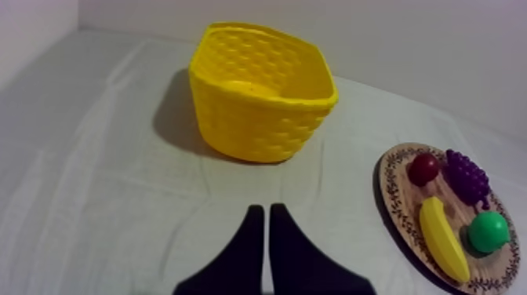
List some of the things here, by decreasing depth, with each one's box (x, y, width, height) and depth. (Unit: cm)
1. yellow plastic basket: [189, 23, 148, 139]; 54.8 cm
2. purple toy grapes: [445, 149, 45, 61]; 45.1 cm
3. red toy fruit: [408, 153, 32, 34]; 44.7 cm
4. green toy fruit: [468, 211, 42, 42]; 34.8 cm
5. round wooden plate: [379, 144, 141, 151]; 33.8 cm
6. yellow toy banana: [420, 196, 50, 86]; 32.9 cm

